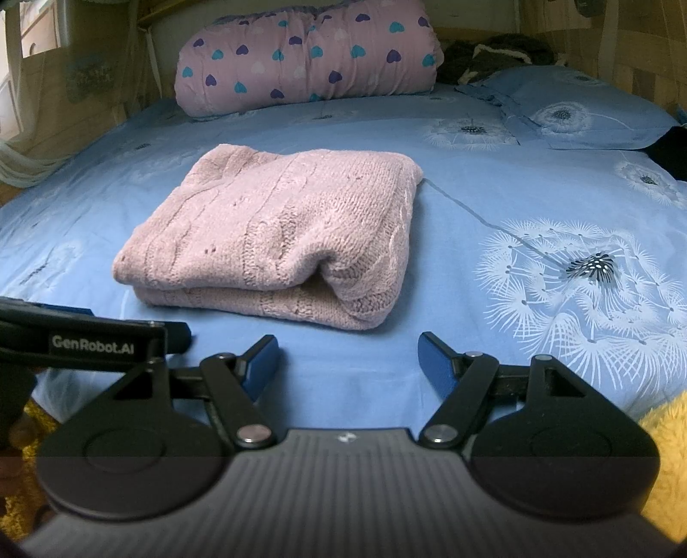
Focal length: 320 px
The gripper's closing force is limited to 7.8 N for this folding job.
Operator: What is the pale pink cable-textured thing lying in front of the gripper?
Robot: It is a folded piece of knitwear, possibly a sweater.
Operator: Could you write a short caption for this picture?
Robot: A black gripper faces a folded pink knit lying on a blue bed.
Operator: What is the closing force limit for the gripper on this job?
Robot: The gripper's closing force is limited to 7.8 N.
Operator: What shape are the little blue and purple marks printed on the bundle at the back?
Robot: Heart-shaped
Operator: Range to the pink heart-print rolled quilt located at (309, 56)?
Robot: The depth is 76 centimetres.
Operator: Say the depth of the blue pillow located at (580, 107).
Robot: Maybe 40 centimetres.
